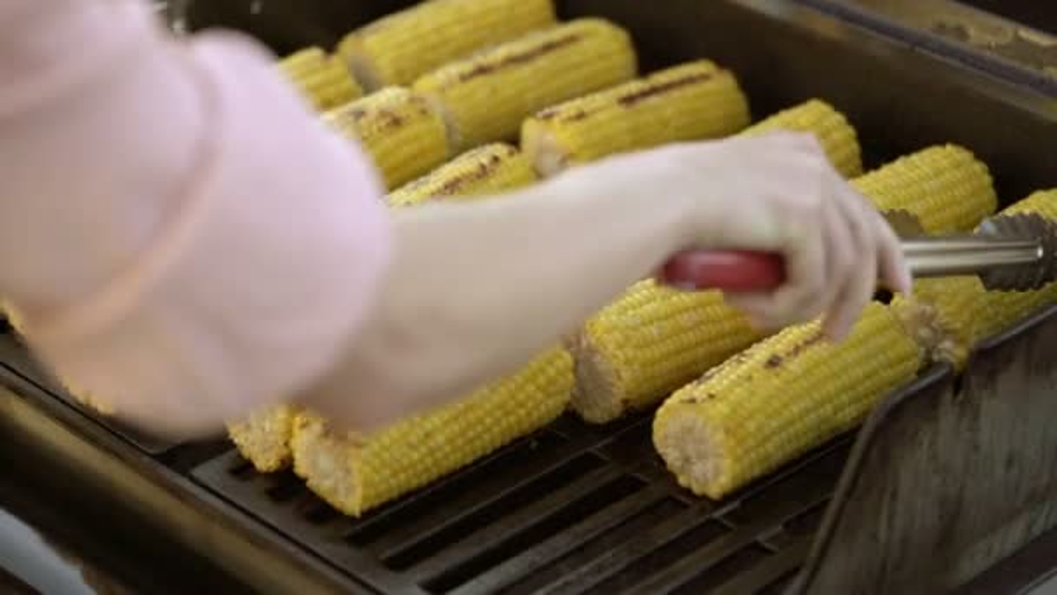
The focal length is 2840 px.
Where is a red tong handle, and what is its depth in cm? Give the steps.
Location: (725, 270)
Opposite edges: (661, 270), (784, 272)
Size in pixels = √((784 - 661)² + (272 - 270)²) = 123 px
True size ≈ 5.0 cm
Depth = focal length × true size / size in pixels = 2840 × 5.0 / 123 = 115.4 cm
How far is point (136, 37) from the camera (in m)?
0.991
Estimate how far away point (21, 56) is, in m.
0.975
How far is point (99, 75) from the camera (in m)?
0.984
